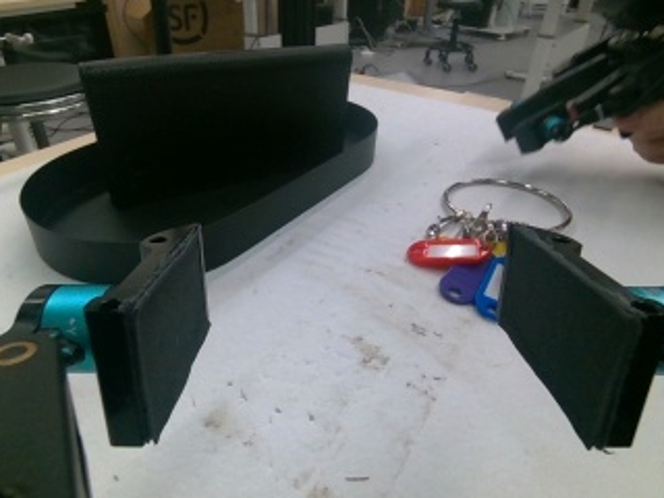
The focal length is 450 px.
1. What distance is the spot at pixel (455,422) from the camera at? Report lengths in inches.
7.3 inches.
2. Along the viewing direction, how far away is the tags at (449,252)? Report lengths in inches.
10.6 inches.
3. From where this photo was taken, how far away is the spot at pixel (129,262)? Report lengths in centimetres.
23.4 centimetres.
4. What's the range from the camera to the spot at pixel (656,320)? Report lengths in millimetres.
69 millimetres.
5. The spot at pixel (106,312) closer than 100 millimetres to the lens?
Yes.
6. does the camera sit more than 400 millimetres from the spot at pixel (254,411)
No.
